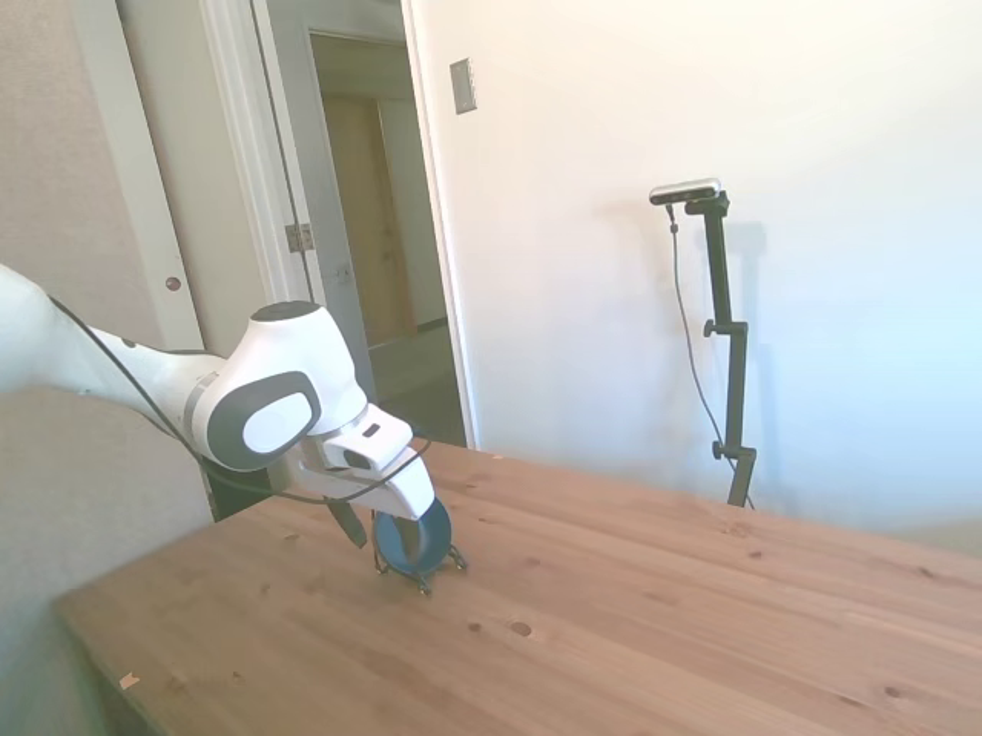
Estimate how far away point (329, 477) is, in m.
0.712
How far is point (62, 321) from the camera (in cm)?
49.3
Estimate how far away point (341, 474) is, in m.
0.698
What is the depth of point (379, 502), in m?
0.681
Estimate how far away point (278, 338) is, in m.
0.576
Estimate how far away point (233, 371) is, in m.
0.559
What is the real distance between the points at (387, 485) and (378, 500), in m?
0.034
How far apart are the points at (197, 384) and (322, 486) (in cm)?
21.8
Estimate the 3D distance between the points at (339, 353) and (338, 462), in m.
0.118
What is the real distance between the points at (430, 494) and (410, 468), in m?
0.044
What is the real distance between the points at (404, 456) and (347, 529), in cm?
18.9
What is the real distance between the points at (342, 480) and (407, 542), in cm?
10.6
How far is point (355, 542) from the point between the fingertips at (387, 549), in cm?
4.5
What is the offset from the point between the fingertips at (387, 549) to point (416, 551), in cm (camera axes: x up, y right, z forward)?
0.7, 4.1, -2.9
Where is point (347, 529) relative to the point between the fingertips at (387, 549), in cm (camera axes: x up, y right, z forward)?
2.5, -5.1, 0.3
